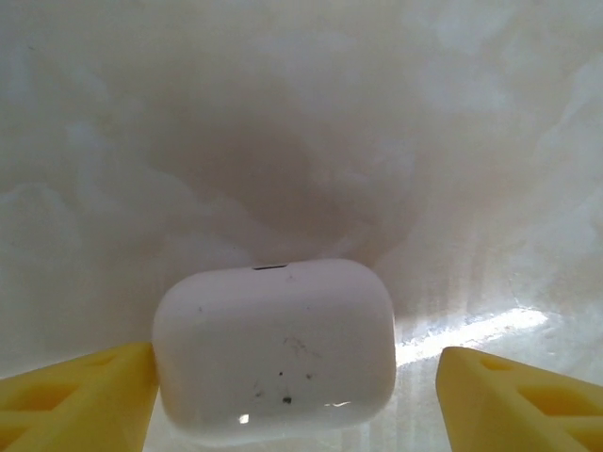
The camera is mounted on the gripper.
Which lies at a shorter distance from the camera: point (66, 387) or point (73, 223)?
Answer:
Point (66, 387) is the nearer one.
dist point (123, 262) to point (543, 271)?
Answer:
Best guess: 4.8 inches.
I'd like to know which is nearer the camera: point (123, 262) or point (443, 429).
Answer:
Point (123, 262), by the look of it.
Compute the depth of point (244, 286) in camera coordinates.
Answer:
Estimated at 3.4 inches.
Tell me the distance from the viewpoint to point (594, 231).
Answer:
Approximately 4.3 inches.
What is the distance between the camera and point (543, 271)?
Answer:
It's about 4.4 inches away.
